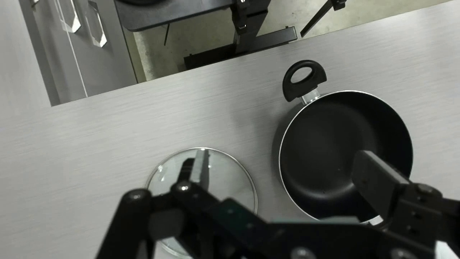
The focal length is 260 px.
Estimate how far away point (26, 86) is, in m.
0.566
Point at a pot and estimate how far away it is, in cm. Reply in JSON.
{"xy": [342, 122], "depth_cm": 55.3}
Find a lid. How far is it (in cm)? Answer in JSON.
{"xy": [230, 182], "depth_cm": 57.7}
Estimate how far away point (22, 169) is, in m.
0.580
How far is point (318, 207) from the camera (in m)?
0.530
